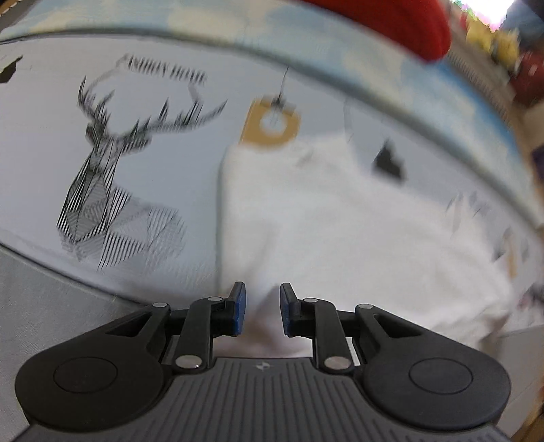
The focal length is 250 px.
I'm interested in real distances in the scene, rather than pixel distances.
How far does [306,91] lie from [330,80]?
2.40 inches

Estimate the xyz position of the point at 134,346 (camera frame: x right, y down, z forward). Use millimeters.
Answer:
(-39, 35, 62)

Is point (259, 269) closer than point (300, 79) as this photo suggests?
Yes

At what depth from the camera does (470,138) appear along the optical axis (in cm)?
40.7

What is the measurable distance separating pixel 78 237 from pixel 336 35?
0.504 m

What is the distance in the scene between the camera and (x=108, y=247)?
0.583 feet

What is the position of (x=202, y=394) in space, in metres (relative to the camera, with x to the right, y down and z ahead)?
(-0.014, 0.039, 0.048)

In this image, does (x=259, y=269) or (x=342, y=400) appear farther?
(x=259, y=269)

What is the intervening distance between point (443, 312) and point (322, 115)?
0.290m

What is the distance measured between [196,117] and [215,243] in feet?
0.432

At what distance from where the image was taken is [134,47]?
0.239 meters

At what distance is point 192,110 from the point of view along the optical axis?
0.768 ft

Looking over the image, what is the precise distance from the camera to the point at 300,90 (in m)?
0.286

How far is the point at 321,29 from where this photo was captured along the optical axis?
0.354 metres

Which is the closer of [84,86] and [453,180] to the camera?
[84,86]

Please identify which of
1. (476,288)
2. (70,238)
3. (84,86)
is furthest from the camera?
(476,288)

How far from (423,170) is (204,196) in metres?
0.313

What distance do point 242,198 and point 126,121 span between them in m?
0.144

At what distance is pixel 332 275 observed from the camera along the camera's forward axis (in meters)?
0.220

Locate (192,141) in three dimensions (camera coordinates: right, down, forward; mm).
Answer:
(-69, -82, 225)

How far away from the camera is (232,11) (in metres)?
0.310

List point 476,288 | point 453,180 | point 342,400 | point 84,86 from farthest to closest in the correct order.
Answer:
1. point 453,180
2. point 476,288
3. point 84,86
4. point 342,400

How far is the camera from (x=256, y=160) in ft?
0.762
